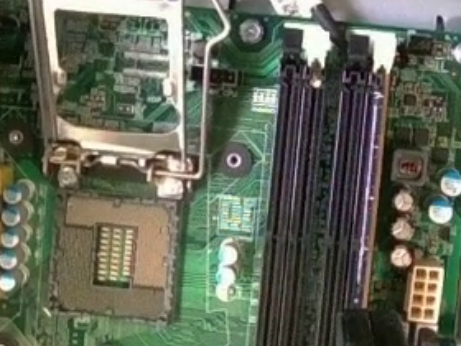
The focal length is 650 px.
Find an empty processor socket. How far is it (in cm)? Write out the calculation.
Pixel: (112, 256)
Edge pixels: (55, 251), (173, 262)
Size in pixels = √((173 − 55)² + (262 − 251)²) = 119 px
Actual size ≈ 4.0 cm
Depth = focal length × actual size / size in pixels = 650 × 4.0 / 119 = 21.8 cm
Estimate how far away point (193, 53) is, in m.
0.207
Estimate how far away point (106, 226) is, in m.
0.220
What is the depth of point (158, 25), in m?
0.218
